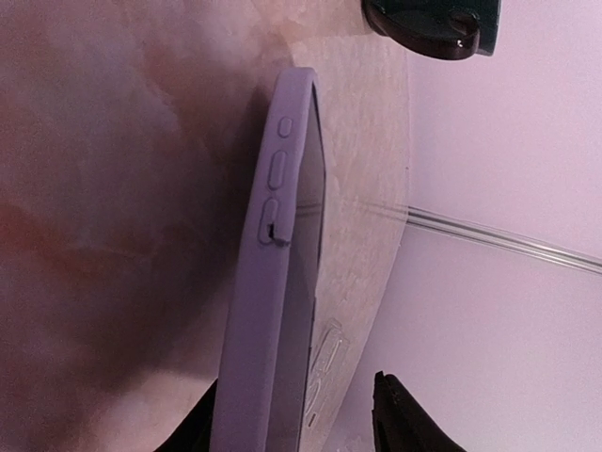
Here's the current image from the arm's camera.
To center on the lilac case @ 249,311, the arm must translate left.
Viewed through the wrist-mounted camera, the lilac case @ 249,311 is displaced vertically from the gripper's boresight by 1.6 inches up.
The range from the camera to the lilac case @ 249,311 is 2.7 inches.
